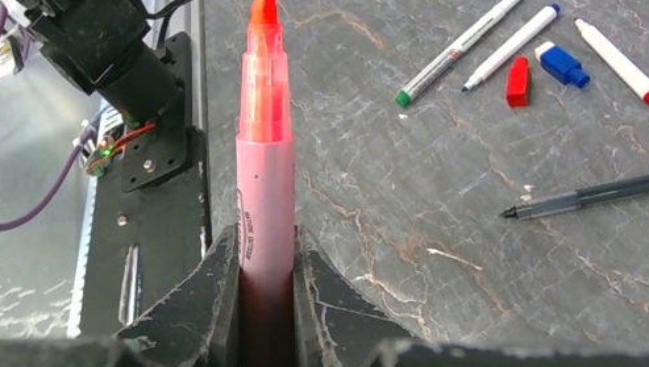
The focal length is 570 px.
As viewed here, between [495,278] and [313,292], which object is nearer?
[313,292]

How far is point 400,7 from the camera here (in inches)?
18.68

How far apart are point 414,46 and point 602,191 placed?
0.609ft

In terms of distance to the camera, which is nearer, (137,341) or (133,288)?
(137,341)

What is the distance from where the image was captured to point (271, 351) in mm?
112

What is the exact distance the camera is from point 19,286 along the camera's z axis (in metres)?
0.483

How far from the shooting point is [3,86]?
74.9 cm

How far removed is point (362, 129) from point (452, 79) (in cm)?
7.1

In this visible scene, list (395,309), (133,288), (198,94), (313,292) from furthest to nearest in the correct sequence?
(198,94) > (133,288) > (395,309) > (313,292)

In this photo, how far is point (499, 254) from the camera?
1.051ft

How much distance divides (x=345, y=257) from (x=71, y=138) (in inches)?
14.63

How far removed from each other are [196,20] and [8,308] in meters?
0.346

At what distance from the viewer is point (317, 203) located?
0.394 m

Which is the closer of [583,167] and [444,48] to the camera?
[583,167]

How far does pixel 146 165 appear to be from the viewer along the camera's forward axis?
0.485 m

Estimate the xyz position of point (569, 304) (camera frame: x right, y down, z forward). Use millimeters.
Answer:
(119, 59, 291)

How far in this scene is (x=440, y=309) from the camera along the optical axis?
1.037 feet

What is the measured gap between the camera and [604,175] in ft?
1.051

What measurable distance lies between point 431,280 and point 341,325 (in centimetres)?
25.2

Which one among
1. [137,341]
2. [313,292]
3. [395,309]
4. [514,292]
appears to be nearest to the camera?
[137,341]

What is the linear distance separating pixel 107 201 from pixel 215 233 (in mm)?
136

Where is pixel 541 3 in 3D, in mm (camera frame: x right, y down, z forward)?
(151, -127, 409)

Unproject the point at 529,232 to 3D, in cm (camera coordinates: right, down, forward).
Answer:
(11.1, 2.6, 32.0)
